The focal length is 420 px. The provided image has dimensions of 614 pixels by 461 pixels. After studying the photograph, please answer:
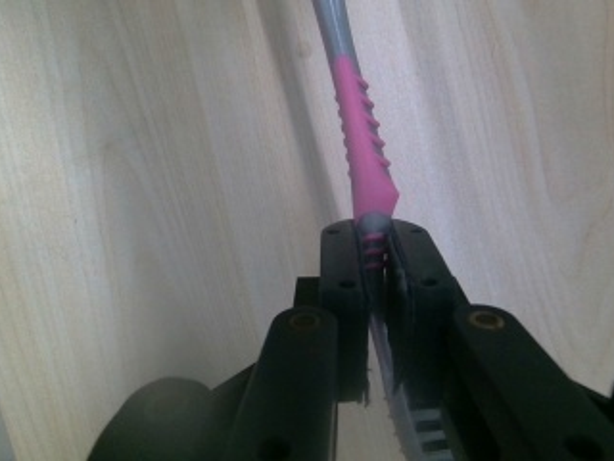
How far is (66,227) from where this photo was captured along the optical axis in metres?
0.169

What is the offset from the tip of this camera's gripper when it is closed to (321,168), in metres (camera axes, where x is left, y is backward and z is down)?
(0.011, -0.050, -0.031)

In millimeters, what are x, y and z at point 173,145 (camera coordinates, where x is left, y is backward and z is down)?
(51, -164, -33)

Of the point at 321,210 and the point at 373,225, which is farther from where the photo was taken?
the point at 321,210

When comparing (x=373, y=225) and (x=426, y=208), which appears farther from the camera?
(x=426, y=208)

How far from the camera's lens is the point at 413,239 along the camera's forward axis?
8.8 cm

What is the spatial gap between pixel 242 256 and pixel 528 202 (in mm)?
115

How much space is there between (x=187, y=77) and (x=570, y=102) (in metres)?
0.148

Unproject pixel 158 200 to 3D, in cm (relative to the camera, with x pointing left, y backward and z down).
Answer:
(5.7, -16.6, -1.2)

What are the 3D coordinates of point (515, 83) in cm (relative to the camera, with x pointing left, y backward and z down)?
(-8.0, -15.5, -5.7)

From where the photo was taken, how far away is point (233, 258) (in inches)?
6.56

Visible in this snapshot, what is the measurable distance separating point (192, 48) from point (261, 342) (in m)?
0.117

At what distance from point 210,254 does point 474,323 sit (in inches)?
4.71

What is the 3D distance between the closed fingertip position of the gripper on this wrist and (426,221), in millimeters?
60

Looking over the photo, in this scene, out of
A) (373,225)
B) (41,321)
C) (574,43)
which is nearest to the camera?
(373,225)

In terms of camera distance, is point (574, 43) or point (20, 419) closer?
point (574, 43)

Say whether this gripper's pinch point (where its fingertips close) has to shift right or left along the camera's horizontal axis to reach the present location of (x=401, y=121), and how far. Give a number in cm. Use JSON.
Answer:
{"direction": "right", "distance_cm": 2.0}

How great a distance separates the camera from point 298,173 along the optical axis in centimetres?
16.2

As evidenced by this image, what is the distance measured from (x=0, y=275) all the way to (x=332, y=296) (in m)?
0.160

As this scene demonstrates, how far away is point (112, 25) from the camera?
0.162 metres

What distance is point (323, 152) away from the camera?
161mm

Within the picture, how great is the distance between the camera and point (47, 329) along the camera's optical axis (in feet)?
0.569

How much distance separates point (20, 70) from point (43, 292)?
8.6cm

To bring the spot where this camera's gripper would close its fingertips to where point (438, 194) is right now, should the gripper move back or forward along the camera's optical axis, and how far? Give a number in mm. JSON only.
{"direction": "forward", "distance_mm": 49}

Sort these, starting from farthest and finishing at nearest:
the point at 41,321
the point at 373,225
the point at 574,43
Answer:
the point at 41,321
the point at 574,43
the point at 373,225

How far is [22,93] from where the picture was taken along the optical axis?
0.544ft

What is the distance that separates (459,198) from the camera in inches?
6.30
